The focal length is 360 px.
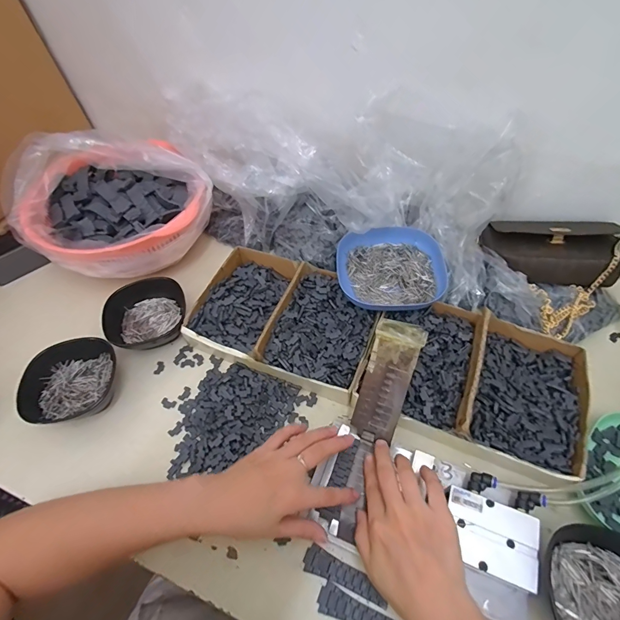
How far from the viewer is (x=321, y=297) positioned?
1.653 ft

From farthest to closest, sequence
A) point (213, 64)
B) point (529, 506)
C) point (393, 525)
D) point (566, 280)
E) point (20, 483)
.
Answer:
point (213, 64)
point (566, 280)
point (20, 483)
point (529, 506)
point (393, 525)

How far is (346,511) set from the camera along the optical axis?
36.7 cm

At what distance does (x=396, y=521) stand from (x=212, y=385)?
26.1 cm

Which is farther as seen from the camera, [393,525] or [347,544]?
[347,544]

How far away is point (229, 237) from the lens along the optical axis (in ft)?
1.993

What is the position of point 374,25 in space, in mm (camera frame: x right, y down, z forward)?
(109, -480, 610)

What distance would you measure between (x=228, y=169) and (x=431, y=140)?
0.324 metres

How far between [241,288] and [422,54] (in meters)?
0.530

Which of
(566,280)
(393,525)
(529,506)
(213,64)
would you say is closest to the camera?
(393,525)

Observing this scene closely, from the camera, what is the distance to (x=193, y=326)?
47.9cm

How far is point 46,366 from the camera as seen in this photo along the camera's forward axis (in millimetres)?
457

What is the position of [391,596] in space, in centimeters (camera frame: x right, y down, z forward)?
(6.7, 23.5, 29.7)

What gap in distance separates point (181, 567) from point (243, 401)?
0.173 m

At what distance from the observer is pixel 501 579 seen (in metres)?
0.333

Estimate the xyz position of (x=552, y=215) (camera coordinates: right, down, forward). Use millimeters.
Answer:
(375, -146, 558)

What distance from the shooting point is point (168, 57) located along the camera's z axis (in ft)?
1.842

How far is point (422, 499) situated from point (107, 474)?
347 millimetres

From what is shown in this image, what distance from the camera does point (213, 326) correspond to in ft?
1.607

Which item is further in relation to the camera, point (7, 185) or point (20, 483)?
point (7, 185)

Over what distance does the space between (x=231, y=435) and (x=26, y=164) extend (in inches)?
19.17

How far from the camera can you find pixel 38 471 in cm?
42.1

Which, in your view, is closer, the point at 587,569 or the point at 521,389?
the point at 587,569
